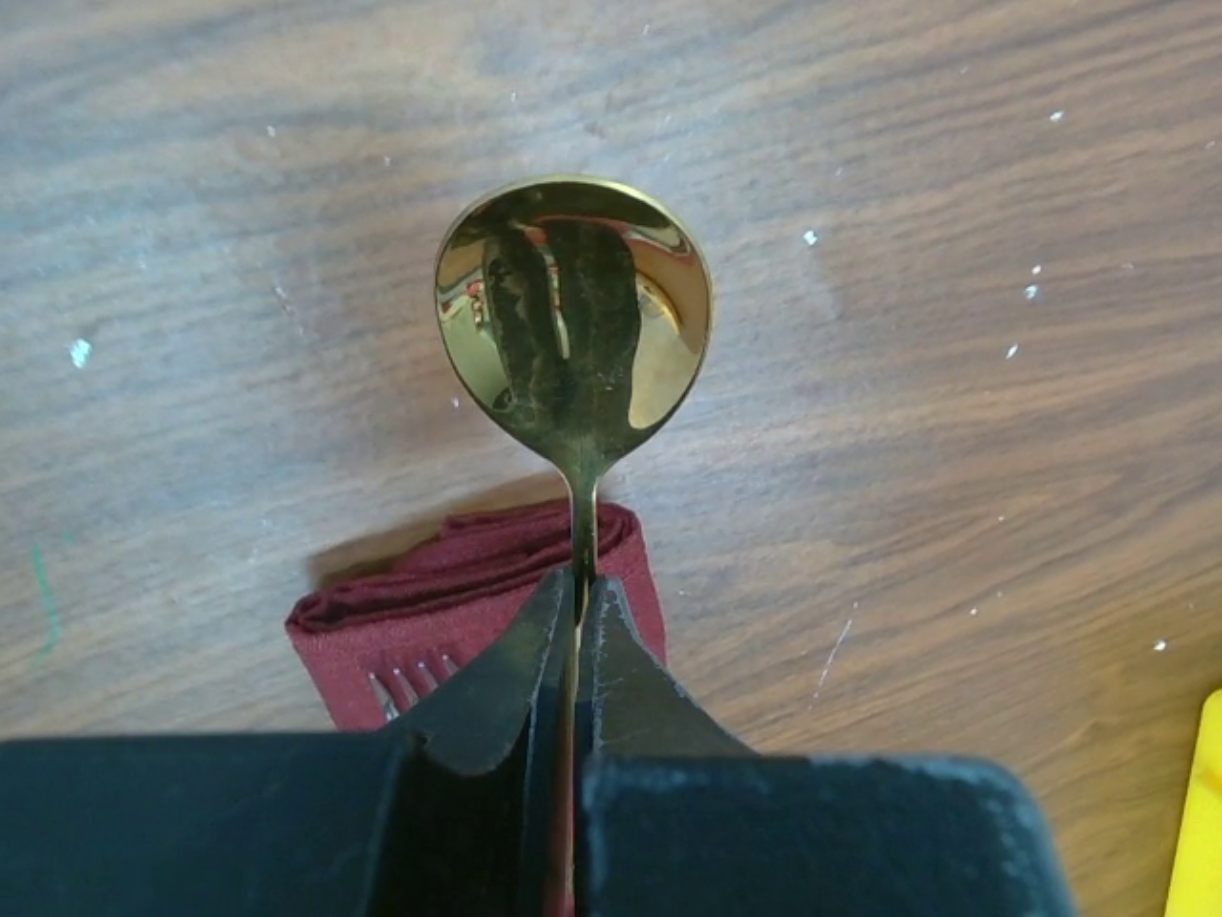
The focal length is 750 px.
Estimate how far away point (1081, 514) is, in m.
0.275
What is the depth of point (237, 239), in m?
0.175
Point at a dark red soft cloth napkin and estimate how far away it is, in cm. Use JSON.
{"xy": [417, 619], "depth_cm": 18.7}
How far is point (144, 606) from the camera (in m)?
0.196
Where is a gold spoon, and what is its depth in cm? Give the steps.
Position in the image: (575, 297)
Endpoints: (504, 428), (709, 331)
Span in pixels = √((709 − 504)² + (428 − 331)²) = 227 px
True span ≈ 3.6 cm
Depth = focal length × true span ÷ span in pixels = 750 × 3.6 ÷ 227 = 11.9 cm
